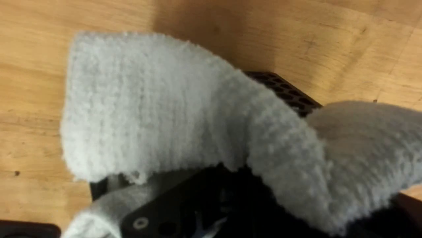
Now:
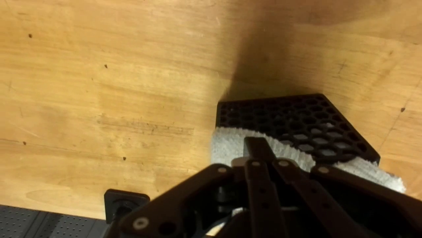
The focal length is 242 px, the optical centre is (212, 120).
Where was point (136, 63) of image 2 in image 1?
[27, 25]
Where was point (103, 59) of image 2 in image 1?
out of view
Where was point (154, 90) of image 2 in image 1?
[59, 69]
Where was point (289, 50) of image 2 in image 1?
[247, 19]
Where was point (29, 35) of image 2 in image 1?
out of view
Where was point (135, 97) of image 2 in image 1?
[29, 79]
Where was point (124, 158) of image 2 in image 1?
[17, 172]
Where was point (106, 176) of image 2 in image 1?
out of view
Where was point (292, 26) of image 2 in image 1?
out of view
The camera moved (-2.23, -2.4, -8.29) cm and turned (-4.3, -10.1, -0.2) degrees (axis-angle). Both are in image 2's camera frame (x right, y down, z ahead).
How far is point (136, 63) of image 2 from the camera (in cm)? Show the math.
Match in image 1: (27, 25)
Lens distortion: small
With the camera's turn undone = (27, 25) rotated by (4.3, 10.1, 0.2) degrees = (83, 15)
Disparity in x = 83 − 136 = -53 px
Pixels from centre = 83 − 212 = -129 px
Depth = (focal length × move right − pixels from centre × move ahead) / disparity = (242 × (-2.23) − (-129) × (-8.29)) / (-53) = (-539.66 − 1069.41) / (-53) = -1609.07 / (-53) = 30.4 cm
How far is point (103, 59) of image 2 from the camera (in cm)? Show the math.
Match in image 1: out of view, so can't triangulate
Estimated depth ≈ 30.3 cm
